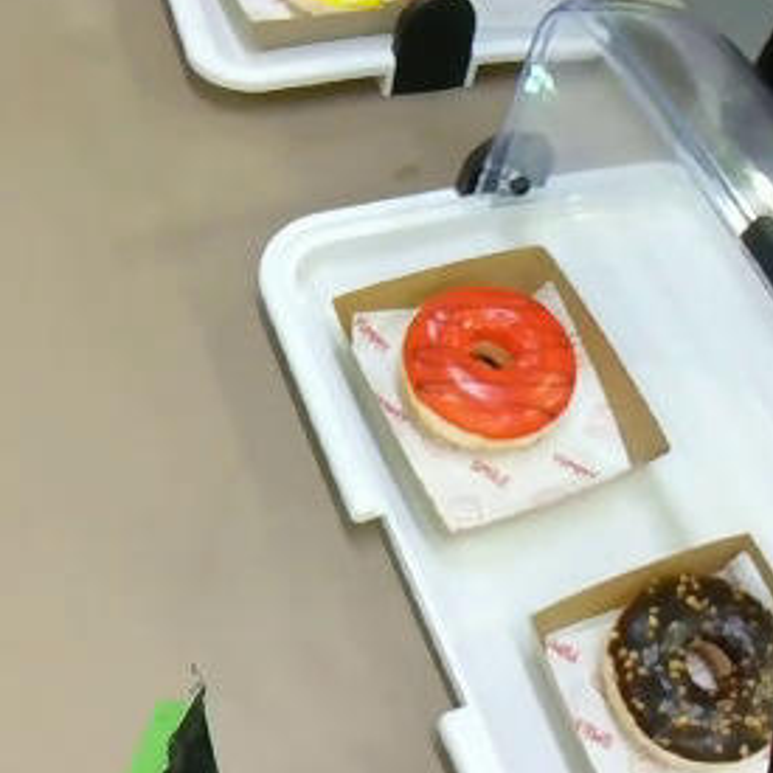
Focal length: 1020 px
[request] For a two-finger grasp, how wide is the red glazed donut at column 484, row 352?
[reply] 87 mm.
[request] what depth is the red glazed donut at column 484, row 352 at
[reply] 514 mm.
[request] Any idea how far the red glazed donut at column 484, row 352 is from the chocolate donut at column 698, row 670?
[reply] 190 mm.
